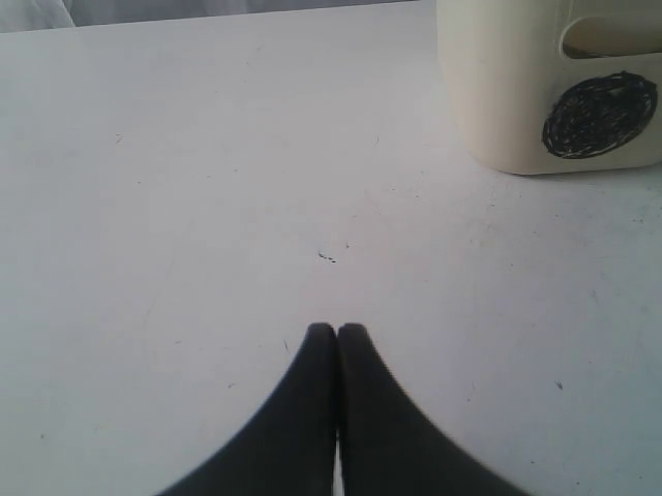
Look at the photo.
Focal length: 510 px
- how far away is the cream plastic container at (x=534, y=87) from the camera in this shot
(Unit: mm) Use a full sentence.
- From where the picture was taken, the cream plastic container at (x=534, y=87) is about 316 mm away.
